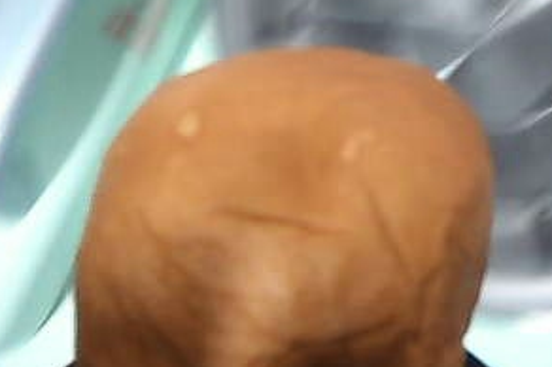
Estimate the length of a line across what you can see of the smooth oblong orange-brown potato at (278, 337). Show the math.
True size ≈ 4.1 cm
Endpoints: (79, 329), (463, 345)
Apparent size = √((463 − 79)² + (345 − 329)²) = 384 px
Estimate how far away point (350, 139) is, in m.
0.083
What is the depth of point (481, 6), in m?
0.242
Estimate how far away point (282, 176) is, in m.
0.083
